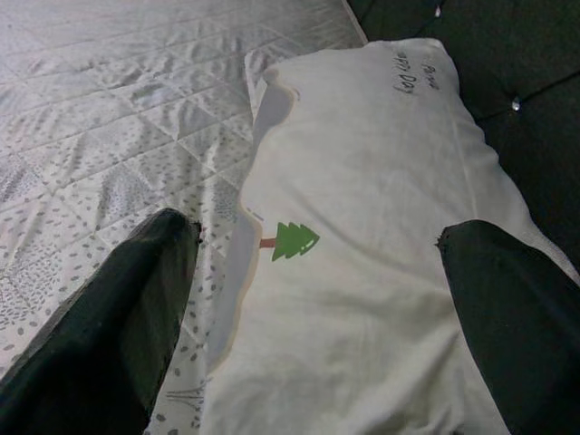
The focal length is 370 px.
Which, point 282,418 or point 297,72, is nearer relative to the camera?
point 282,418

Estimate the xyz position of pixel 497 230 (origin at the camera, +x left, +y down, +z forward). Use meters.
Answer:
(-0.049, 0.004, 0.087)

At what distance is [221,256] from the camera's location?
0.469m

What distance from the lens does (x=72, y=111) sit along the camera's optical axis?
61.4cm

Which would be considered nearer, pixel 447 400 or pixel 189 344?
pixel 447 400

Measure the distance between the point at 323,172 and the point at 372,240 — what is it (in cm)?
9.3

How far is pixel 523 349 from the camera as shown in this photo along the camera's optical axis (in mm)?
70

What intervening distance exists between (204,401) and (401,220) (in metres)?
0.236

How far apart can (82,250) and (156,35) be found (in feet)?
1.969

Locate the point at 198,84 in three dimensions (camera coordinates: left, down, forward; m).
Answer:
(0.182, -0.254, 0.725)

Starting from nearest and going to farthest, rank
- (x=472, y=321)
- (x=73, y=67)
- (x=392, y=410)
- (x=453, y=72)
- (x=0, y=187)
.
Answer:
(x=472, y=321)
(x=392, y=410)
(x=0, y=187)
(x=453, y=72)
(x=73, y=67)

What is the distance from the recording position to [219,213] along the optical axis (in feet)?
1.688

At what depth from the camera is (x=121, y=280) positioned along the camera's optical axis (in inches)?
2.55

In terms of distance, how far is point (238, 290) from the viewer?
334 millimetres

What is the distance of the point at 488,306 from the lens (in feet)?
0.264

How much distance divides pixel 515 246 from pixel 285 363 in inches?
9.72

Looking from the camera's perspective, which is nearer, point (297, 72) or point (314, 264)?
point (314, 264)

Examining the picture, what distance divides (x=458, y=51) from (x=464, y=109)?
6.53 inches

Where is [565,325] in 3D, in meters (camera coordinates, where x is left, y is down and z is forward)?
(-0.046, 0.019, 0.061)

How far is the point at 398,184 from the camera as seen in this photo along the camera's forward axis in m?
0.346

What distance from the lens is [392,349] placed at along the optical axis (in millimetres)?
276

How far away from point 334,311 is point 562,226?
0.289 m

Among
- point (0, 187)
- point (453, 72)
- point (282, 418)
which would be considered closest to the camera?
point (282, 418)
